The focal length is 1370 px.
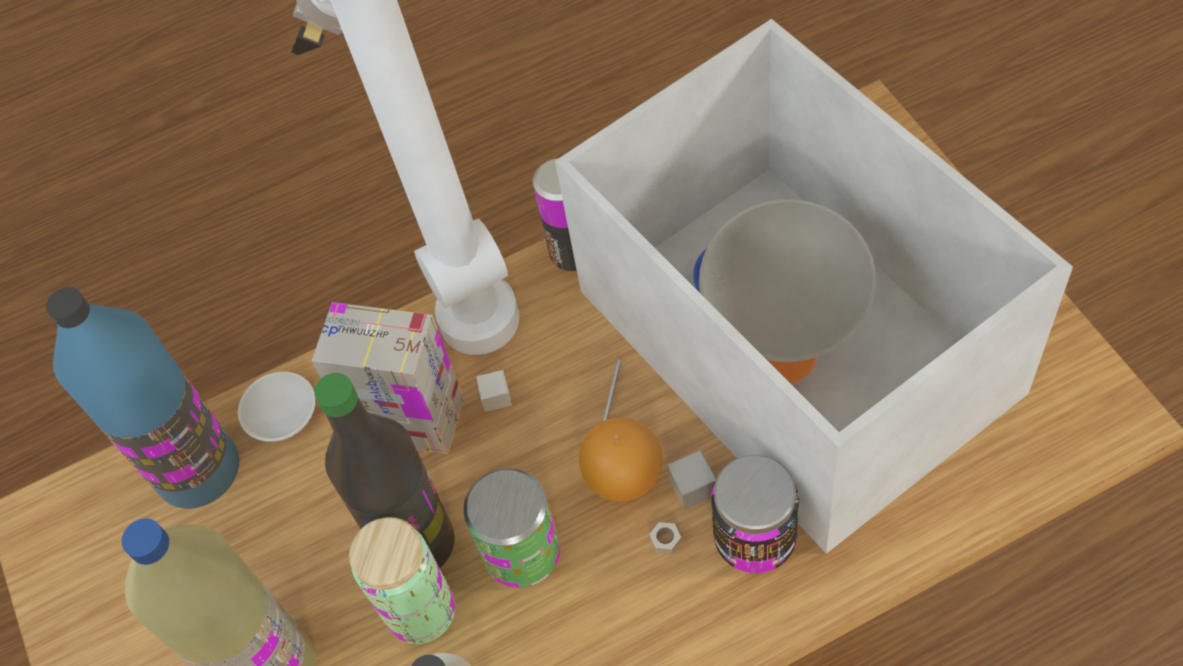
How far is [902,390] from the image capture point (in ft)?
3.605

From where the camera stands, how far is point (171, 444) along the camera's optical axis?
49.43 inches

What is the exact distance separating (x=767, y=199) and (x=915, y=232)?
21.0 centimetres

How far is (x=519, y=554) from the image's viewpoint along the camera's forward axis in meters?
1.208

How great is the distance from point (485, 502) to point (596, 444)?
12.5 centimetres

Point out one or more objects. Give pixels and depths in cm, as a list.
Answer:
- bottle (141, 400): 118.9 cm
- hex key (612, 390): 137.4 cm

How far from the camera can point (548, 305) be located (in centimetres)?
143.9

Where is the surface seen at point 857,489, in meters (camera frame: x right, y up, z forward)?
(0.230, -0.136, 1.190)

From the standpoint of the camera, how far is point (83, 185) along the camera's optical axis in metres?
2.587

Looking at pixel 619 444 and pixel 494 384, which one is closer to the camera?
pixel 619 444

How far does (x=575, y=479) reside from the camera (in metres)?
1.331

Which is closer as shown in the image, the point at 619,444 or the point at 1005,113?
the point at 619,444

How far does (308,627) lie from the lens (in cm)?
128.0

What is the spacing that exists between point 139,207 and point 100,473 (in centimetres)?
126.1

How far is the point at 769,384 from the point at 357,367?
37.1cm

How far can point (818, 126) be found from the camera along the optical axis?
1.348m

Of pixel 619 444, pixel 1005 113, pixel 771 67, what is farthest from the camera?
pixel 1005 113

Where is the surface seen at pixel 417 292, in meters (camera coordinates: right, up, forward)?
(-0.303, 0.070, 2.381)
